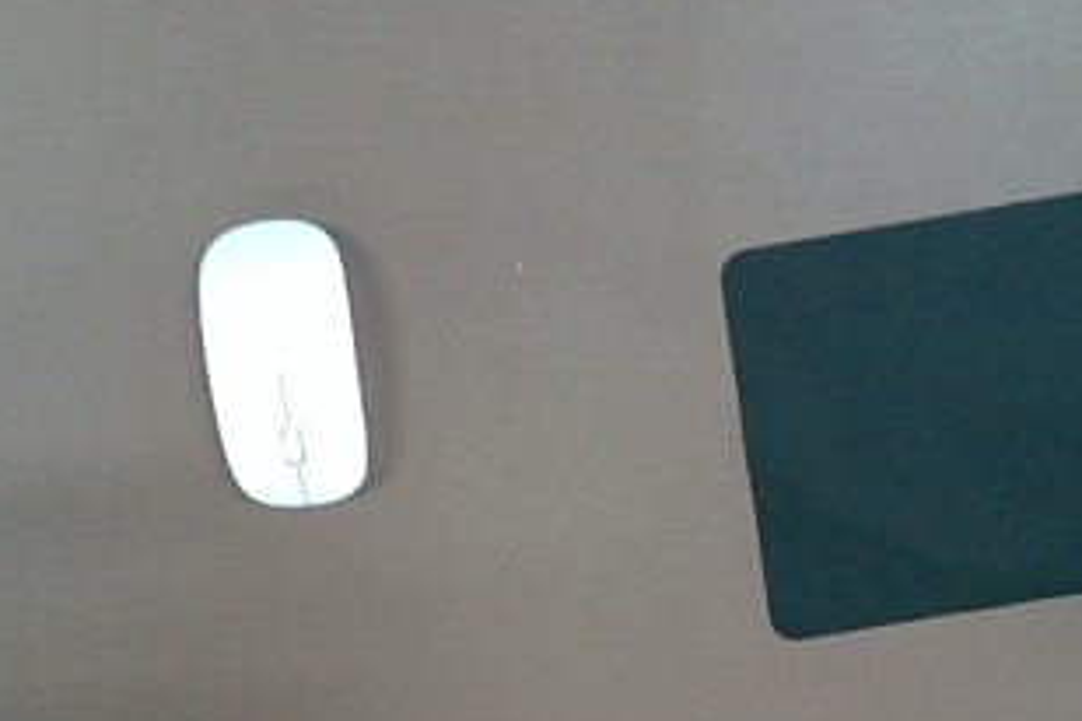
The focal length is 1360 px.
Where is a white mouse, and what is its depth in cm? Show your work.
Location: (278, 295)
Edge pixels: (263, 221), (300, 505)
Apparent span = √((300 - 263)² + (505 - 221)²) = 286 px
Real span ≈ 11.2 cm
Distance = focal length · real span / apparent span = 1360 · 11.2 / 286 = 53.3 cm
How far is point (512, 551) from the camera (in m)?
0.56
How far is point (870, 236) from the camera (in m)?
0.53
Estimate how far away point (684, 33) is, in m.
0.51
